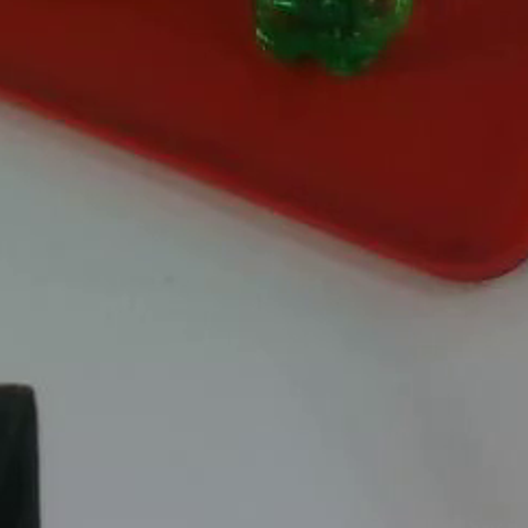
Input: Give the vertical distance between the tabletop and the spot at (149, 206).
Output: About 0.0 cm
